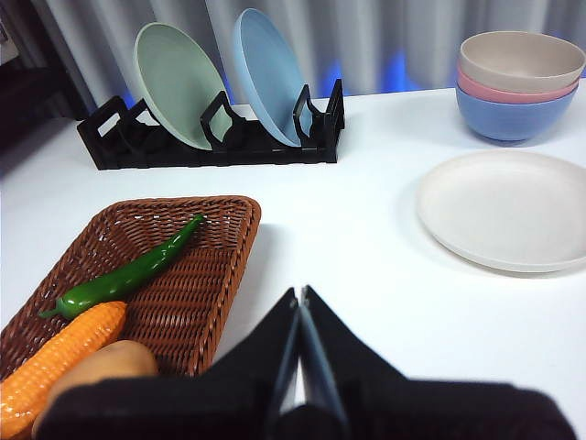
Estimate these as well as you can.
<question>Is the black dish rack at pixel (220, 158) nearer the camera than the white plate at pixel (508, 208), or is it the reverse? Reply in plain English.</question>
<answer>Of the black dish rack at pixel (220, 158) and the white plate at pixel (508, 208), nearest the camera position is the white plate.</answer>
<question>Check which of the blue plate at pixel (265, 73) and the corn at pixel (59, 357) is farther from the camera. Reply in plain English.</question>
<answer>Comparing the blue plate at pixel (265, 73) with the corn at pixel (59, 357), the object at greater depth is the blue plate.</answer>
<question>Compared with the point at (208, 107), is the potato at pixel (102, 364) closer to the camera? Reply YES or NO.</question>
<answer>YES</answer>
